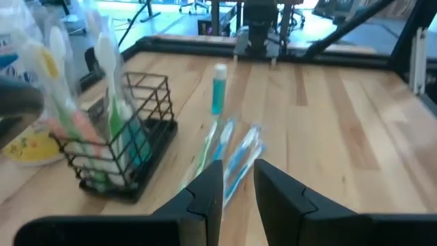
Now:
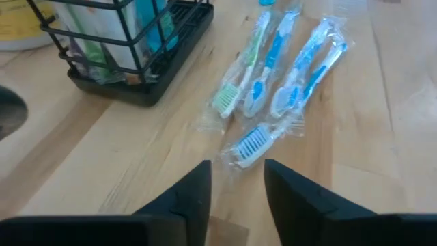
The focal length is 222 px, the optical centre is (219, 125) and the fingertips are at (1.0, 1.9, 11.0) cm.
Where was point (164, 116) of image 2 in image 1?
[143, 209]
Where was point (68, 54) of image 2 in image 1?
[81, 176]
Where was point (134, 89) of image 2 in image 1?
[122, 195]
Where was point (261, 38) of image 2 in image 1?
[209, 146]
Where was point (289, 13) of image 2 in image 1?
[230, 122]
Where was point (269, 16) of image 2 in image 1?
[215, 126]
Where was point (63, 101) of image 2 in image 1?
[74, 204]
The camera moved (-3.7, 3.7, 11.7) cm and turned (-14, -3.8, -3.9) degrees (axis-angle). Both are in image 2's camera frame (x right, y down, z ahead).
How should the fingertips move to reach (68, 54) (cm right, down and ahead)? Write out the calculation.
In image 1: (81, 176)
Lens distortion: small
With the camera's turn undone = (81, 176) rotated by (14, 3.8, 3.9) degrees = (102, 112)
Disparity in y = 112 - 54 = 58 px
Pixels from centre = 112 - 125 = -13 px
Depth = (focal length × move down - pixels from centre × move ahead) / disparity = (222 × 3.7 - (-13) × 11.7) / 58 = (821.4 - (-152.1)) / 58 = 973.5 / 58 = 16.8 cm
Right of the camera ≈ -11.6 cm
Down from the camera ≈ -5.4 cm
From the fingertips = (right, down, depth) - fingertips = (-11.6, -5.4, 16.8) - (1.0, 1.9, 11.0) = (-12.6, -7.3, 5.8) cm
If I closed now, would that point be between the fingertips? no
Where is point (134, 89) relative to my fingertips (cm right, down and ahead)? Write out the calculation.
In image 1: (122, 195)
Lens distortion: small
With the camera's turn undone = (122, 195) rotated by (14, 3.8, 3.9) degrees = (140, 132)
Disparity in y = 132 - 89 = 43 px
Pixels from centre = 132 - 125 = 7 px
Depth = (focal length × move down - pixels from centre × move ahead) / disparity = (222 × 3.7 - 7 × 11.7) / 43 = (821.4 - 81.9) / 43 = 739.5 / 43 = 17.2 cm
Right of the camera = (x - centre x) × depth / focal length = (134 - 219) × 17.2 / 222 = -6.6 cm
Down from the camera = (y - centre y) × depth / focal length = (89 - 125) × 17.2 / 222 = -2.8 cm
From the fingertips = (right, down, depth) - fingertips = (-6.6, -2.8, 17.2) - (1.0, 1.9, 11.0) = (-7.6, -4.7, 6.2) cm
If I closed now, would that point be between the fingertips? no
